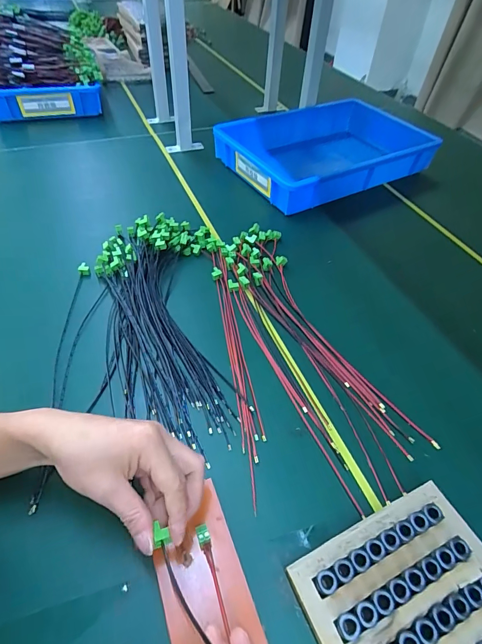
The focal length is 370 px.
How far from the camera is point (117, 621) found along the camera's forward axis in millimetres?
310

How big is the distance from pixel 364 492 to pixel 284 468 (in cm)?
8.5

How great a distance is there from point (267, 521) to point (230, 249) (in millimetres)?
415

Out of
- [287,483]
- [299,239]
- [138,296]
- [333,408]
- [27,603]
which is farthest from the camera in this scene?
[299,239]

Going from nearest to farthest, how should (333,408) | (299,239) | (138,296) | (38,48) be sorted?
(333,408), (138,296), (299,239), (38,48)

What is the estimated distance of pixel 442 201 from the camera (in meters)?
0.84

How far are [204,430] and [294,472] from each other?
110 millimetres

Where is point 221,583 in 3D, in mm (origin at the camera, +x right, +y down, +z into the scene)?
(-17, 229, 324)

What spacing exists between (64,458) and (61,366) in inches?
7.57

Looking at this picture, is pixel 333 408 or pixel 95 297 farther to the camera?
pixel 95 297

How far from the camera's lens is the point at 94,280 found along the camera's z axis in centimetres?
57.4

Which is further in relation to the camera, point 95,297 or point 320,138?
point 320,138

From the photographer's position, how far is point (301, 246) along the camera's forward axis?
0.66 metres

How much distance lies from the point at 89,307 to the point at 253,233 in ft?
0.98

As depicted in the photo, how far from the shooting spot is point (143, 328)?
0.51 m

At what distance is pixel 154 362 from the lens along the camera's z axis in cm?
47.6

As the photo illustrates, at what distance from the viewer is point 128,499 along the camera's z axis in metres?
0.31

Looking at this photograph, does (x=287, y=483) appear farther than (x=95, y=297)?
No

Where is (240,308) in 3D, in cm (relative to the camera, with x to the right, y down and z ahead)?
(-0.1, -2.1, 55.9)

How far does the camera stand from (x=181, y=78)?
3.094 feet

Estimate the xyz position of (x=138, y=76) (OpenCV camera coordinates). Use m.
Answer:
(-0.325, -0.780, 1.170)

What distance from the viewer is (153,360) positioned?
18.82 inches

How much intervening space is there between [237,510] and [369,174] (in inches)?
26.53
